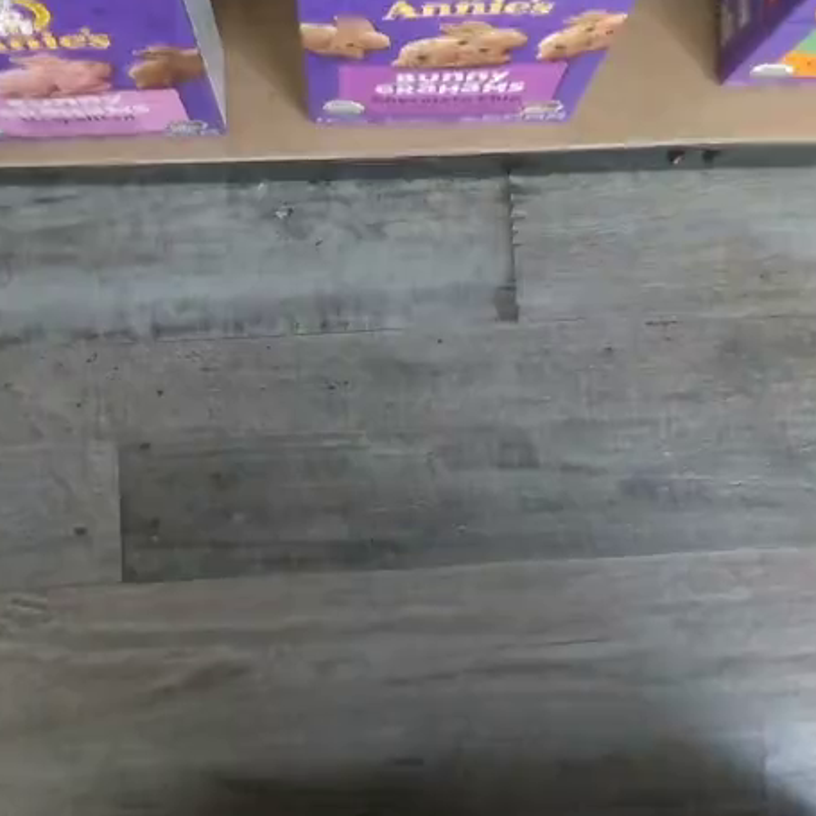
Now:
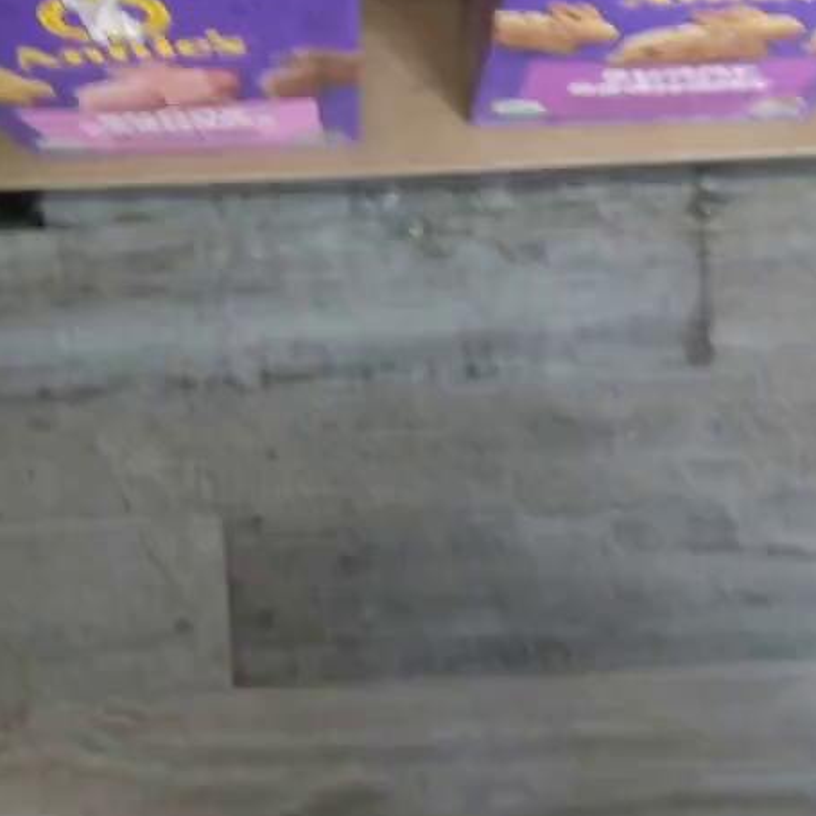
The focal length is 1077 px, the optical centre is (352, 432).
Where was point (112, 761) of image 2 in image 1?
[22, 647]
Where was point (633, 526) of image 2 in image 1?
[454, 450]
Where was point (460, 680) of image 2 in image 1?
[313, 577]
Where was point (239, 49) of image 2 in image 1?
[106, 43]
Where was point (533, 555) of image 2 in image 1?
[373, 474]
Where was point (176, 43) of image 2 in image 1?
[59, 38]
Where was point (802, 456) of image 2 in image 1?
[587, 394]
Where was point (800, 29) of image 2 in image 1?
[523, 40]
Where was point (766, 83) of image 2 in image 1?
[522, 87]
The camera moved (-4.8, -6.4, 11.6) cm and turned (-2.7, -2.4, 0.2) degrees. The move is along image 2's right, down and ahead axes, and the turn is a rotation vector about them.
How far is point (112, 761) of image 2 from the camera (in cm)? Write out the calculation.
Match in image 1: (22, 647)
Lens distortion: small
With the camera's turn undone = (22, 647) rotated by (2.7, 2.4, -0.2) degrees = (74, 594)
Shift in y = 594 − 761 = -167 px
Pixels from centre = 594 − 432 = 162 px
Depth = (focal length × move down − pixels from centre × move ahead) / shift = (1077 × (-6.4) − 162 × 11.6) / (-167) = (-6892.8 − 1879.2) / (-167) = -8772 / (-167) = 52.5 cm
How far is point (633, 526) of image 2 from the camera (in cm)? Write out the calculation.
Match in image 1: (454, 450)
Lens distortion: small
With the camera's turn undone = (454, 450) rotated by (2.7, 2.4, -0.2) degrees = (500, 399)
Shift in x = 500 − 633 = -133 px
Pixels from centre = 500 − 352 = 148 px
Depth = (focal length × move right − pixels from centre × move ahead) / shift = (1077 × (-4.8) − 148 × 11.6) / (-133) = (-5169.6 − 1716.8) / (-133) = -6886.4 / (-133) = 51.8 cm
